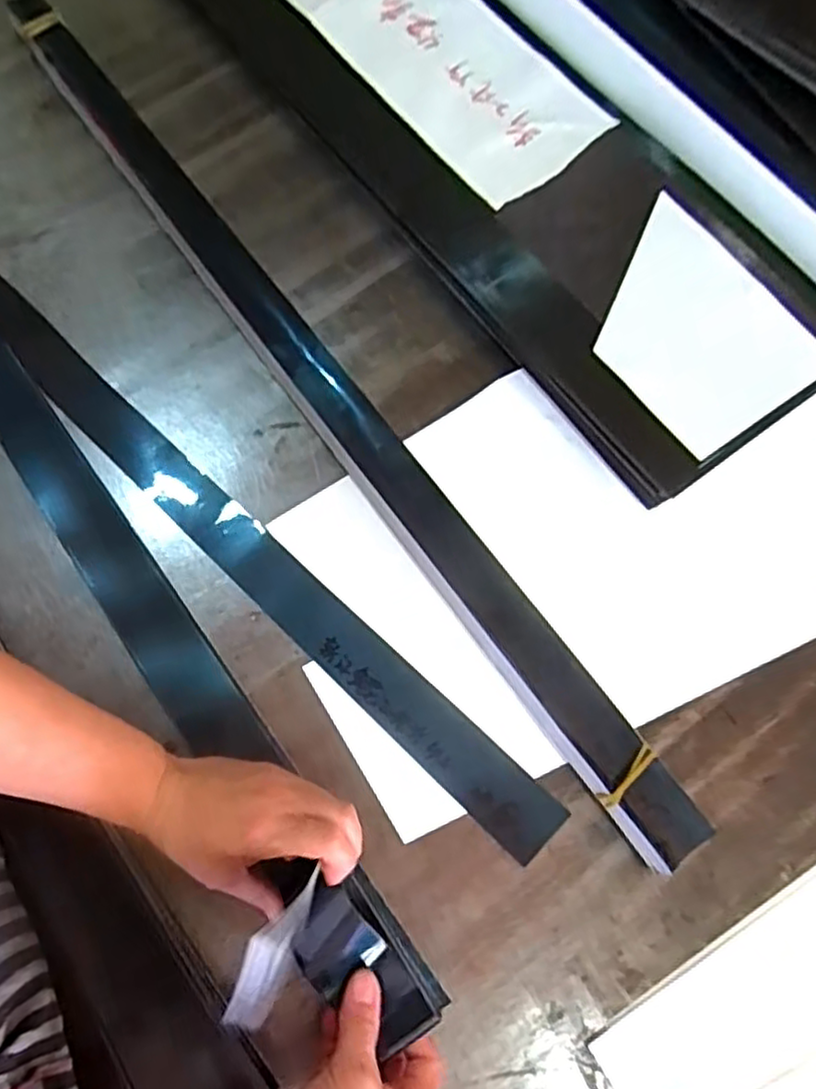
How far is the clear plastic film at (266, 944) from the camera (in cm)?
34.5
